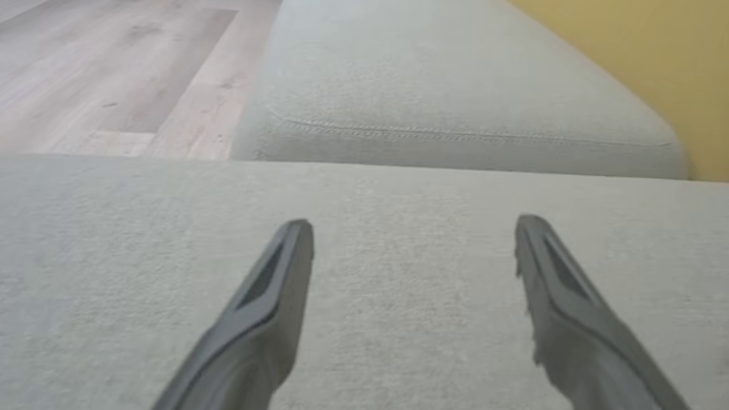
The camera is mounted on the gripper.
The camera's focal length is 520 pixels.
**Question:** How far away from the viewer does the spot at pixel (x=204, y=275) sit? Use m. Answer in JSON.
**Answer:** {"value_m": 0.276}

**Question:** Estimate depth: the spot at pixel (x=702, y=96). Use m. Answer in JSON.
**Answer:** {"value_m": 0.640}

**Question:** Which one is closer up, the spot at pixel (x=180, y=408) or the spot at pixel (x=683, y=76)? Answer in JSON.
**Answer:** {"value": "spot at pixel (x=180, y=408)"}

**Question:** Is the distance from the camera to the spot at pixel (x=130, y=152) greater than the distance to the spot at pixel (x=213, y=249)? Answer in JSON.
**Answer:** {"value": true}

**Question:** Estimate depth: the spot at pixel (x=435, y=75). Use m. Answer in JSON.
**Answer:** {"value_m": 0.632}

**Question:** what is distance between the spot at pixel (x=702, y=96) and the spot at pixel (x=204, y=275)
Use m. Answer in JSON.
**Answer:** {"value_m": 0.670}

